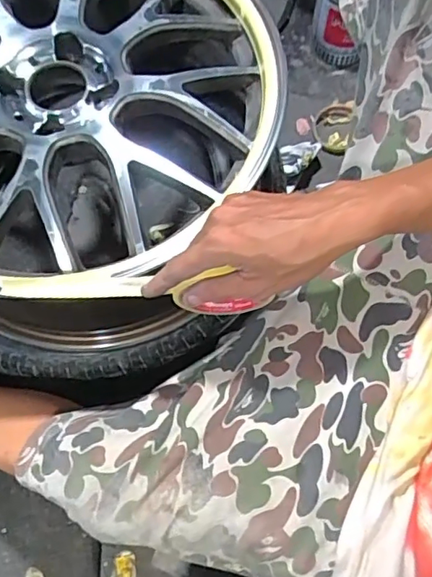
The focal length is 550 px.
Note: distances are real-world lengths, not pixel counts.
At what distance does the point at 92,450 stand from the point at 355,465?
0.783 feet

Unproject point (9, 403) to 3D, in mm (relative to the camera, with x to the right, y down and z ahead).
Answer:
(-229, 128, 616)

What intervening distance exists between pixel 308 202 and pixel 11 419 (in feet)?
1.320

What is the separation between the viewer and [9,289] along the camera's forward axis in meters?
0.480

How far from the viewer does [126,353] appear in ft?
2.191

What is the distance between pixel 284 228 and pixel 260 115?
8.11 inches

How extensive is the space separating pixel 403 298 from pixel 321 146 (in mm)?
461

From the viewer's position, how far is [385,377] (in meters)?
0.466

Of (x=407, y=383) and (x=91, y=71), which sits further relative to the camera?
(x=91, y=71)

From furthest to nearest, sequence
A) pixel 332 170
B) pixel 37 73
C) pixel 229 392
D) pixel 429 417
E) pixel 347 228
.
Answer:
pixel 332 170, pixel 37 73, pixel 229 392, pixel 429 417, pixel 347 228

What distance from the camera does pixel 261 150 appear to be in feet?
1.750

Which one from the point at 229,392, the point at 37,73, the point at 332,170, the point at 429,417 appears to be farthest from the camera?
the point at 332,170

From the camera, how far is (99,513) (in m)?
0.473

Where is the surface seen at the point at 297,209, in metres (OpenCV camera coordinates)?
(0.060, -0.058, 0.400)

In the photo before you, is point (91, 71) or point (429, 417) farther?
point (91, 71)

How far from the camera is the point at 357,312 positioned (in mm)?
477

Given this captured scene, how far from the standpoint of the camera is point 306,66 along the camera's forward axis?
96.7cm

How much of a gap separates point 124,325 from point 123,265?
17.7cm

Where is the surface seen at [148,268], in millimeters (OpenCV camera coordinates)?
(-59, -17, 487)

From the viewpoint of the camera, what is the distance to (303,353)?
1.585 feet

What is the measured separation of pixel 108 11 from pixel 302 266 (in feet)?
1.397

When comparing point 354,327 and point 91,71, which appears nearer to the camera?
point 354,327

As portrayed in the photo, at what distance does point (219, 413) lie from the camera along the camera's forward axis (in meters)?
0.482
